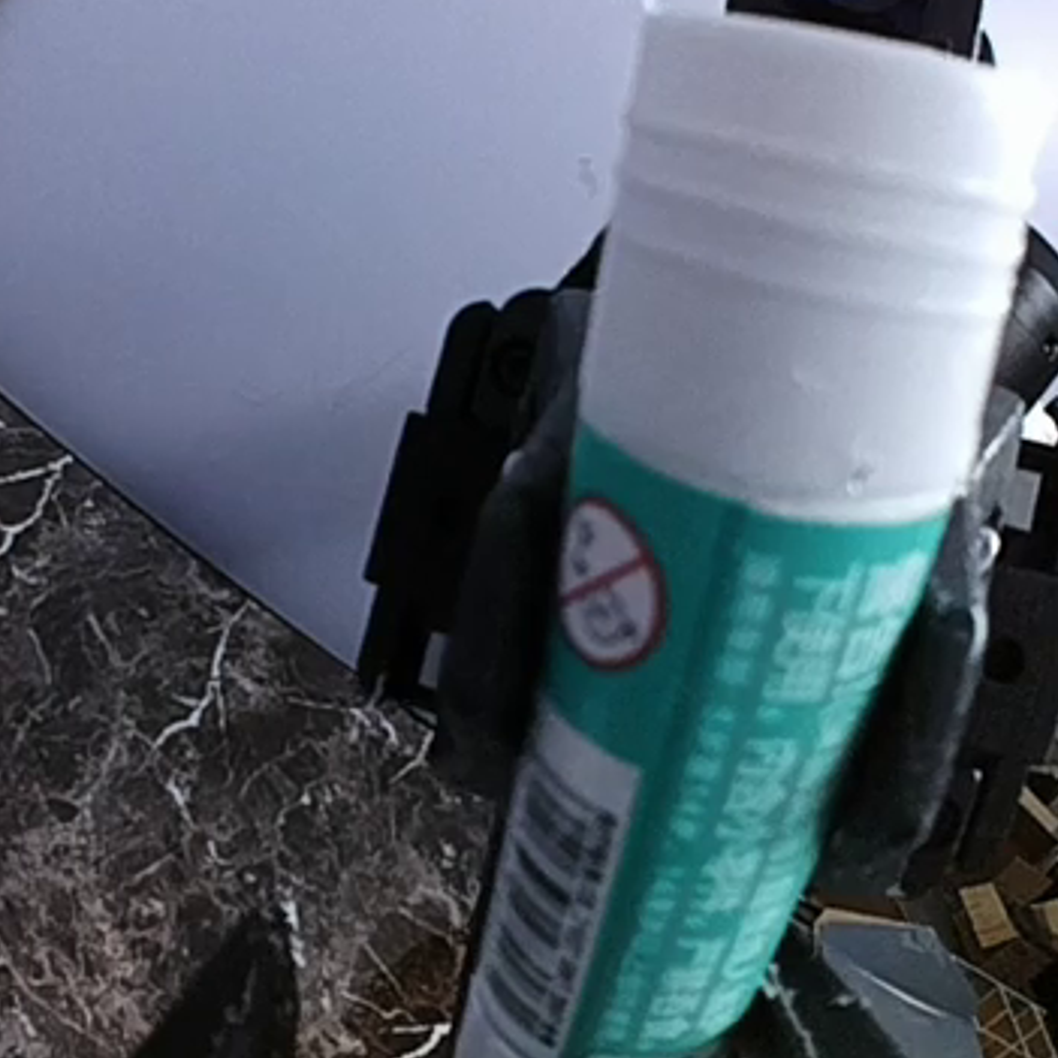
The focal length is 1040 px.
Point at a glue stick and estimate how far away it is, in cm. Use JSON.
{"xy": [815, 245], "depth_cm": 4.7}
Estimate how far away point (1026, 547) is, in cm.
13.5
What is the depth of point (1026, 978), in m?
2.741
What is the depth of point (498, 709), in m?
0.063
